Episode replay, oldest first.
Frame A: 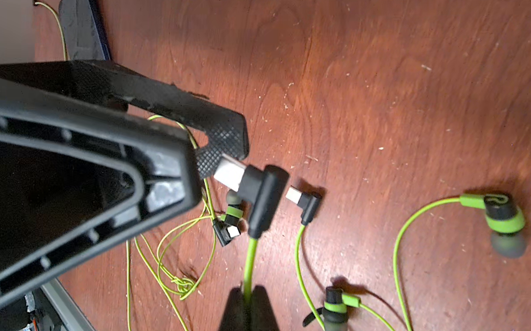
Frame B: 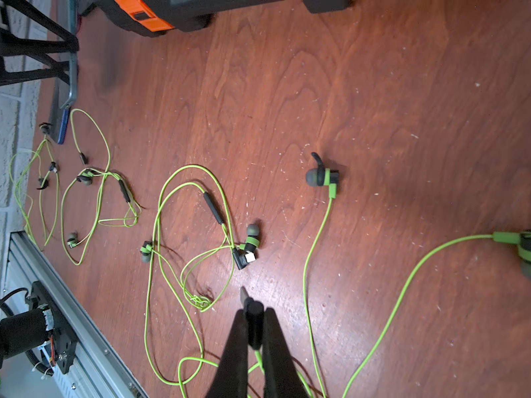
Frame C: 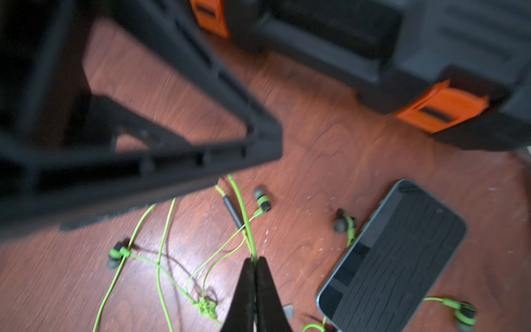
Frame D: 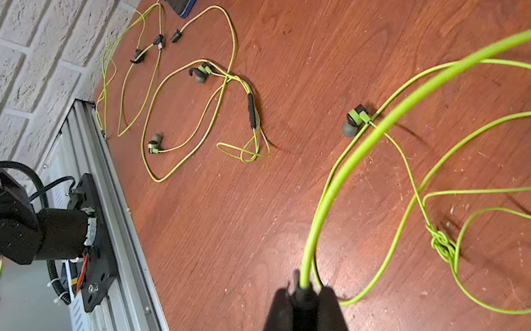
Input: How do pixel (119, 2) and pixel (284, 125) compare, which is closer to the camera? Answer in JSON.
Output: {"result": "pixel (284, 125)"}
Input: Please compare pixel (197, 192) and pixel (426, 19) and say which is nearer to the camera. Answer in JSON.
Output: {"result": "pixel (426, 19)"}
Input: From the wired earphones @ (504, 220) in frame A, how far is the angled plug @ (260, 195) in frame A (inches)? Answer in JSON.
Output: {"result_in": 4.2}
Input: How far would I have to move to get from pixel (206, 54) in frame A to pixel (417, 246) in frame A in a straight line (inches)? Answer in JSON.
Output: {"result_in": 7.0}
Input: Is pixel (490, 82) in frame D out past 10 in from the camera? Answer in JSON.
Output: {"result": false}
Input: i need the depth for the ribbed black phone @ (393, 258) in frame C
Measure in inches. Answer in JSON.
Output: {"result_in": 6.9}
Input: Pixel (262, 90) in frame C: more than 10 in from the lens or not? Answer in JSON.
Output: {"result": false}
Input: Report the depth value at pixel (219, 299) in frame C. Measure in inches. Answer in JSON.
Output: {"result_in": 7.2}
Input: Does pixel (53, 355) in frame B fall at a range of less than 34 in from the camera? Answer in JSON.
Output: {"result": true}
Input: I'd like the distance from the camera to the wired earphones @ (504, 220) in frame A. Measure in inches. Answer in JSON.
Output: {"result_in": 5.0}
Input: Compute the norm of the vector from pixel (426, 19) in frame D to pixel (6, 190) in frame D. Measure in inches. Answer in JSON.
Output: {"result_in": 18.5}
